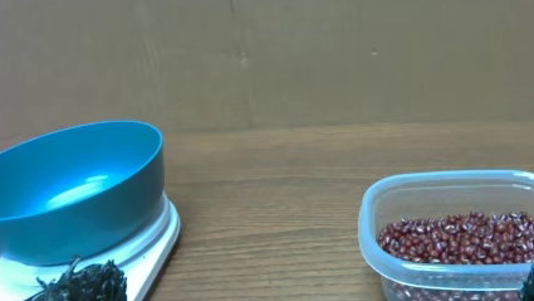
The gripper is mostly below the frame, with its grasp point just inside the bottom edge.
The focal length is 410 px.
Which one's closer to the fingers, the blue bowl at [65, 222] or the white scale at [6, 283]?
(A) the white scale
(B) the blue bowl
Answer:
(B) the blue bowl
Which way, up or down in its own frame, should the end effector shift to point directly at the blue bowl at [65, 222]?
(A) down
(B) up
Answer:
(A) down
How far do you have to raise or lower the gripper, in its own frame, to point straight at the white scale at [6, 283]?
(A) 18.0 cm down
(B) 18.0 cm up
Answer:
(A) 18.0 cm down
